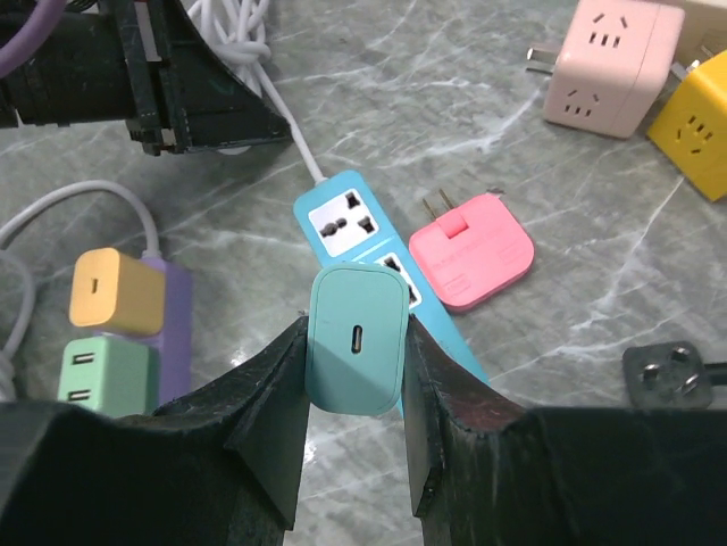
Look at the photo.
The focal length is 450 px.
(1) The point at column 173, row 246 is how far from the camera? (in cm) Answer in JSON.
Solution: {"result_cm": 32.2}
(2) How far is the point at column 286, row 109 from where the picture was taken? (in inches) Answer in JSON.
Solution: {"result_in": 13.3}
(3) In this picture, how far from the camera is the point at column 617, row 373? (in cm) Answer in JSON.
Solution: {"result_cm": 24.7}
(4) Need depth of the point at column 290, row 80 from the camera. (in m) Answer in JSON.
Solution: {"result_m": 0.348}
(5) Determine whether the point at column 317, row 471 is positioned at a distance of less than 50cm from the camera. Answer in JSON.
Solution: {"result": true}
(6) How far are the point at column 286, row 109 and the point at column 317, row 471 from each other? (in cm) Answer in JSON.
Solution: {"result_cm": 25.3}
